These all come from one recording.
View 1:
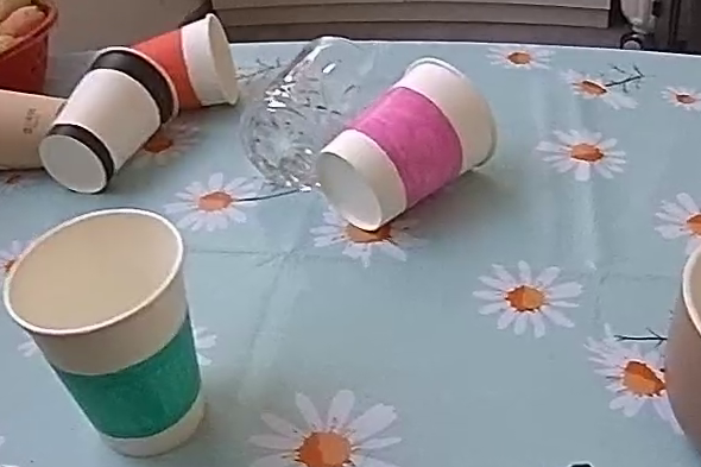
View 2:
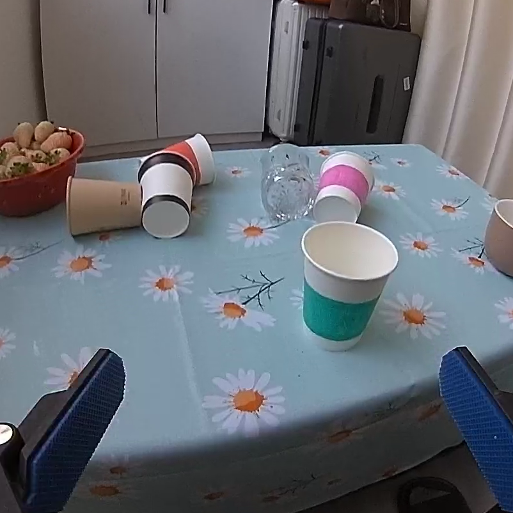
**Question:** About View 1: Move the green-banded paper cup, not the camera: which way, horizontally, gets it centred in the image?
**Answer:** right

